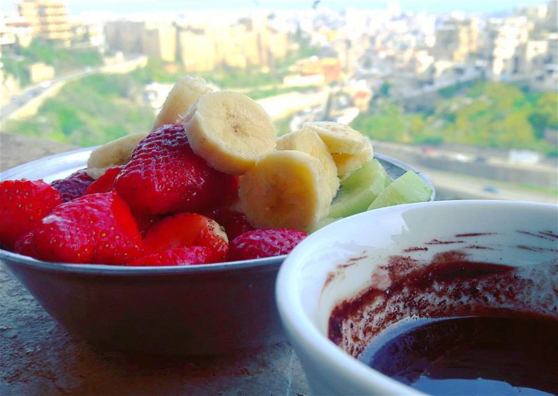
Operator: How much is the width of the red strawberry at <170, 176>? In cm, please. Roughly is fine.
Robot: 3 cm
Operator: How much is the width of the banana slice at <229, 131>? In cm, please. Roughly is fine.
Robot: 3 cm
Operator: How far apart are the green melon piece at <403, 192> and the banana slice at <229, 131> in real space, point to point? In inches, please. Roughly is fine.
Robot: 3 in
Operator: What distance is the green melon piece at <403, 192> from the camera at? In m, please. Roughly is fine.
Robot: 0.33 m
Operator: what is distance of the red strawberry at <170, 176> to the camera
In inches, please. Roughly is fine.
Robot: 12 in
